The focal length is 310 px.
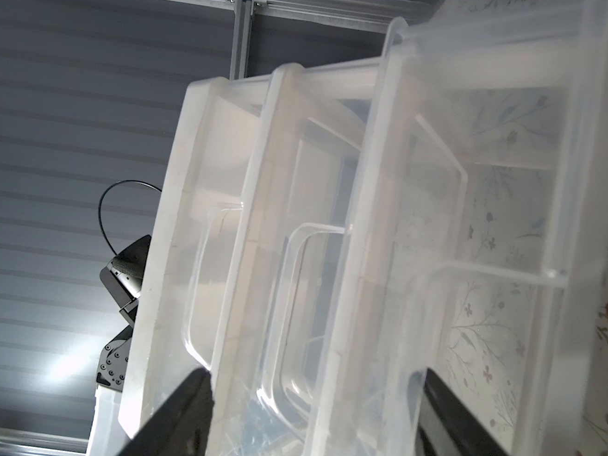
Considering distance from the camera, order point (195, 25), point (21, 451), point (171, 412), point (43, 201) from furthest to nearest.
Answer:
point (21, 451) → point (43, 201) → point (195, 25) → point (171, 412)

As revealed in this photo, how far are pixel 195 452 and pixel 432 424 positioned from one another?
63 millimetres

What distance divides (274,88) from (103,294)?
748 mm

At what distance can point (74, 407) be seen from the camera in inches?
30.87

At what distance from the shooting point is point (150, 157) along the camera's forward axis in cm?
68.0

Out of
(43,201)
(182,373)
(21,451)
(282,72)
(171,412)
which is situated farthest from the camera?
(21,451)

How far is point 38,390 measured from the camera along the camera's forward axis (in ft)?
2.569

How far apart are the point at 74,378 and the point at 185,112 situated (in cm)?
83.8

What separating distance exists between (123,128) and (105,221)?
198mm

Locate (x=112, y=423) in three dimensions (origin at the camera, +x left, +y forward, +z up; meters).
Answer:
(0.238, 0.411, -0.226)

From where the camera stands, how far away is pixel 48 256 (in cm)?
72.7

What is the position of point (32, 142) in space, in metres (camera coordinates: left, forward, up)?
(0.590, 0.688, 0.175)

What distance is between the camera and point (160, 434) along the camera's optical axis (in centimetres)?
7.2

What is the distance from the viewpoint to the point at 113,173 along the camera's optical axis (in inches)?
27.16

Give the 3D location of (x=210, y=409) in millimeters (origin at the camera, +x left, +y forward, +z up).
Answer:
(28, 99, -51)

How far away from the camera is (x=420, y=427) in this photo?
0.299 ft

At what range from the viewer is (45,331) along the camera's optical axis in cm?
75.7

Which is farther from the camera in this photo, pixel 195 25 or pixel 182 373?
pixel 195 25

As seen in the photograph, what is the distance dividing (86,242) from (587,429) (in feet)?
2.775

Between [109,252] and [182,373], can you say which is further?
[109,252]

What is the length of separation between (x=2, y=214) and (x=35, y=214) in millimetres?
76

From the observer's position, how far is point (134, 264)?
0.371 meters
